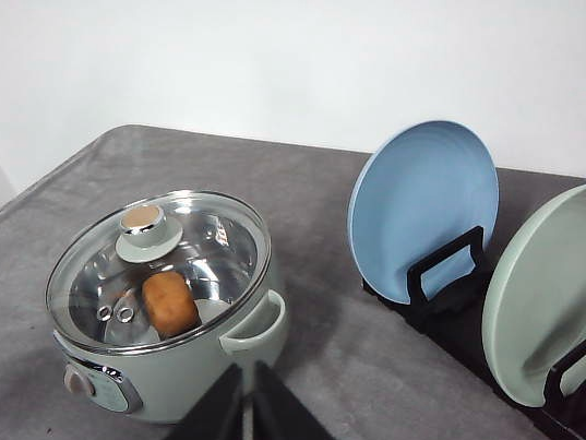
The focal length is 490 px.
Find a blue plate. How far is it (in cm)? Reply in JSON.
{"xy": [427, 188], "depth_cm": 55.3}
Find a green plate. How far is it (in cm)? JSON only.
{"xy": [534, 319], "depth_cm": 44.3}
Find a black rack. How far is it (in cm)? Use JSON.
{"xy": [449, 319], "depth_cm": 54.6}
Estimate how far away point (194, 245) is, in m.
0.600
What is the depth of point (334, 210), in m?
0.744
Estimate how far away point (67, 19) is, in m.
1.021
